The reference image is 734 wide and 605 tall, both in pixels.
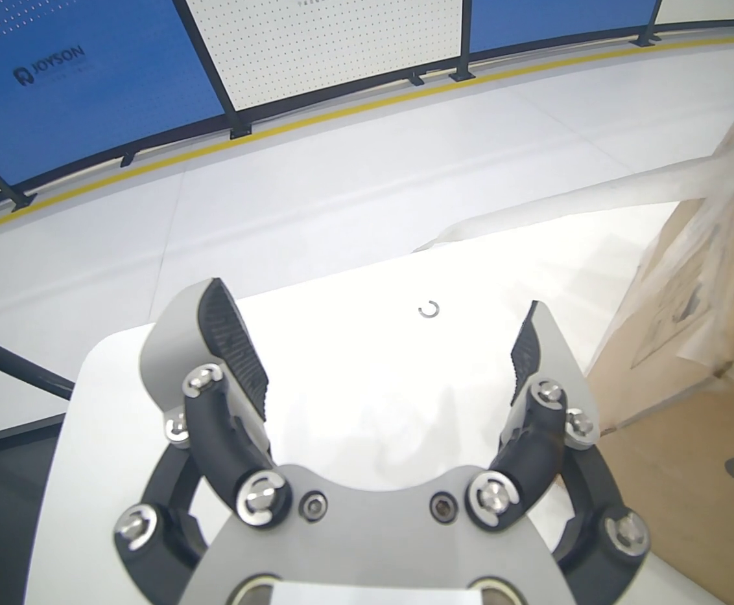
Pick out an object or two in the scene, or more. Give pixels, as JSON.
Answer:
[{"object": "small metal ring", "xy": [429, 311]}]

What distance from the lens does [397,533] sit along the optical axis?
54mm

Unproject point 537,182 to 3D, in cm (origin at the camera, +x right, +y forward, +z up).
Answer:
(71.1, 123.8, 50.3)

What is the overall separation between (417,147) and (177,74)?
138.2 cm

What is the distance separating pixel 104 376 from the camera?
0.953 feet

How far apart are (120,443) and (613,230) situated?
0.481m

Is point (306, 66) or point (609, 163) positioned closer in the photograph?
point (609, 163)

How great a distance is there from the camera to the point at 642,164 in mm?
1211

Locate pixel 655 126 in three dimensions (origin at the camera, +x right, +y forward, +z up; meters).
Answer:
(1.420, 1.343, 0.867)

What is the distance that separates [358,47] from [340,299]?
202.6 cm

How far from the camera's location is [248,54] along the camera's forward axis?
1.607 metres

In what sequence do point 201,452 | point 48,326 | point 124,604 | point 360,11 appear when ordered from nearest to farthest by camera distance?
point 201,452 → point 124,604 → point 48,326 → point 360,11

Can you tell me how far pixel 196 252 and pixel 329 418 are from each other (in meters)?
1.336

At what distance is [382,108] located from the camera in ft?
5.858

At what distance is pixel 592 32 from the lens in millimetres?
1812

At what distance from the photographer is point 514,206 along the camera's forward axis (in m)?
1.172

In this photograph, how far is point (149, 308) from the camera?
3.886 feet

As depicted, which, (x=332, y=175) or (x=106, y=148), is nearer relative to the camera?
(x=332, y=175)
